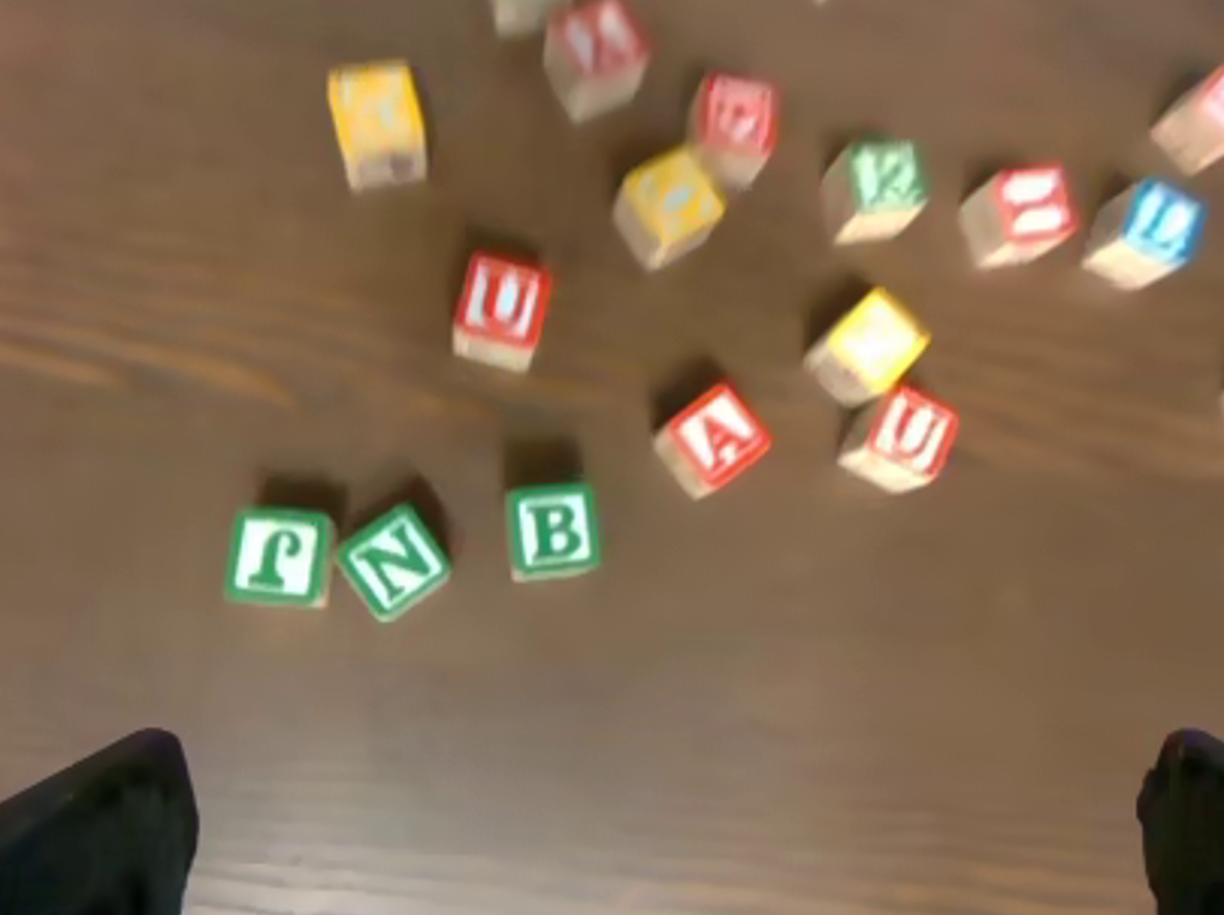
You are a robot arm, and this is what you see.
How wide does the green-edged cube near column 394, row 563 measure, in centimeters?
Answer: 3.0
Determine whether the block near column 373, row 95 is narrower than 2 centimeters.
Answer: no
